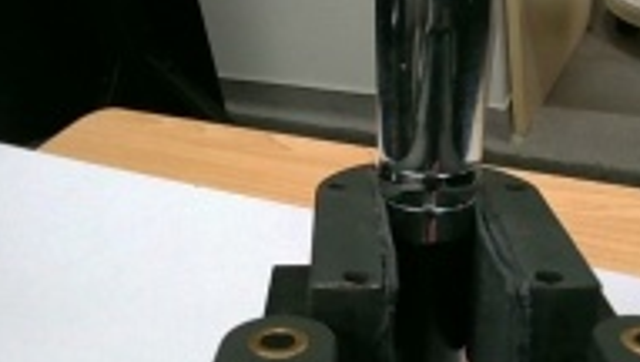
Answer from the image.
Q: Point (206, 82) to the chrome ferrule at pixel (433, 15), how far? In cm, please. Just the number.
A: 155.4
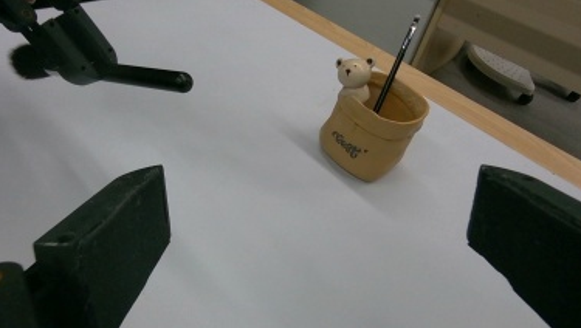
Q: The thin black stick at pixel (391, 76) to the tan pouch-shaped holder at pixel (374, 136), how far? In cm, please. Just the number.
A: 6.7
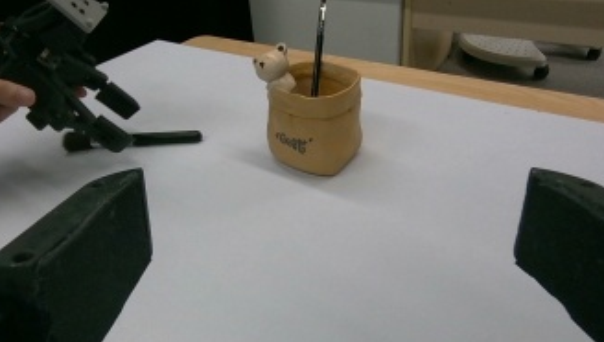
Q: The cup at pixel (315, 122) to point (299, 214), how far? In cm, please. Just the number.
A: 7.2
